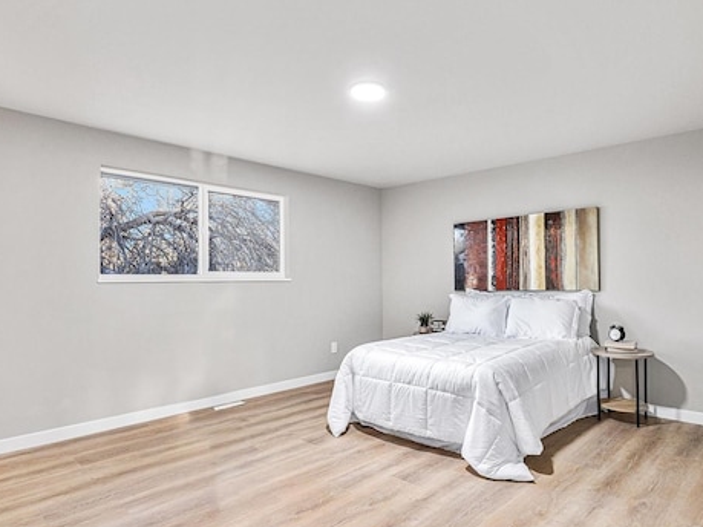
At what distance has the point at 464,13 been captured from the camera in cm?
219

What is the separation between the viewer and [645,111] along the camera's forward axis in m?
3.38

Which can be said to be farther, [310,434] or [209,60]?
[310,434]

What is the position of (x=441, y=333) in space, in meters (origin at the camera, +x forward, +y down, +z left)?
(4.79, 0.70, -0.92)

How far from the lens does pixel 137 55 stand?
2652 millimetres

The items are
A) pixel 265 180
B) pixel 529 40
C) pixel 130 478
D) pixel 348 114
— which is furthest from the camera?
pixel 265 180

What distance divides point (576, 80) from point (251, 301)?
11.3 ft

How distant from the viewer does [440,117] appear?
3.56 metres

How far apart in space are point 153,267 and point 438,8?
3.18 meters

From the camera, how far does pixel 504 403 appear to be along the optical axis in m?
2.92

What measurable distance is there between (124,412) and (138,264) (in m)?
1.22

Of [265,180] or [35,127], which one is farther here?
[265,180]

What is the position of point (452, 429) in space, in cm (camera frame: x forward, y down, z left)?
(309, 109, -66)

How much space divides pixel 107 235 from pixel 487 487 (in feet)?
11.2

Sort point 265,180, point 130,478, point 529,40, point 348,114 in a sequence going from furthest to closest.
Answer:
1. point 265,180
2. point 348,114
3. point 130,478
4. point 529,40

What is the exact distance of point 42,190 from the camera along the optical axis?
142 inches

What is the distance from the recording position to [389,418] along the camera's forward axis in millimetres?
3433

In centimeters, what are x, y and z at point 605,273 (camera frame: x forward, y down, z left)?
(424, 9, -230)

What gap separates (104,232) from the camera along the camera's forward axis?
13.1 feet

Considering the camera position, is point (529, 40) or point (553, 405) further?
point (553, 405)

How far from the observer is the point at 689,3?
2092mm

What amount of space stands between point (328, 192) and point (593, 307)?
3.07 m

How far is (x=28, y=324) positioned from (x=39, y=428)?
0.75 metres
